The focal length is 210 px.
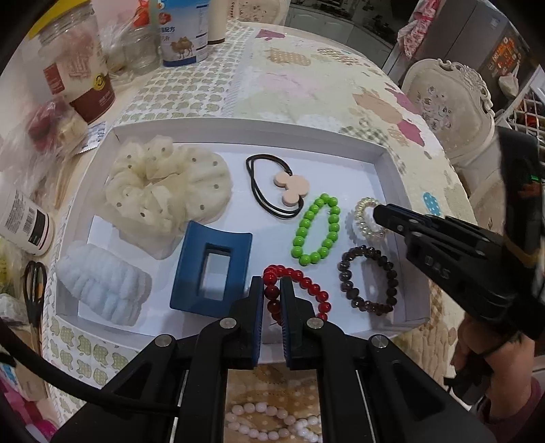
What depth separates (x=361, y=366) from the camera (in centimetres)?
6.0

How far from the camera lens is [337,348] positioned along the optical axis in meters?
0.062

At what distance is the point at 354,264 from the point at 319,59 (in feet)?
1.651

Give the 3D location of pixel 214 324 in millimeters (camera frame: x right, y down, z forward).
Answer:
(-24, 39, 77)

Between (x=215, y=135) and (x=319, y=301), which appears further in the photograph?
(x=215, y=135)

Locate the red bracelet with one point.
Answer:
[308,288]

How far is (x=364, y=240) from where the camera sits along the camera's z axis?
19.8cm

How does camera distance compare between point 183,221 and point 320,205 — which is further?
point 320,205

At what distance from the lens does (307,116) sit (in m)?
0.265

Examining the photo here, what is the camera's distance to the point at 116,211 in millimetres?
125

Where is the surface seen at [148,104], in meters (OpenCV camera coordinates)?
(-0.187, -0.187, 0.232)

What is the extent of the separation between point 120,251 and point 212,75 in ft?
1.020

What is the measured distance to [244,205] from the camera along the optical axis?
0.620 feet

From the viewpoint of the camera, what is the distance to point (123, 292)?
0.376 ft

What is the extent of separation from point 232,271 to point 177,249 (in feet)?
0.192

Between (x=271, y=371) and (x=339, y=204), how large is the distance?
0.171m

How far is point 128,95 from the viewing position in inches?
9.47

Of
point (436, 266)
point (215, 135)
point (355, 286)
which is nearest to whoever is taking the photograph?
point (436, 266)
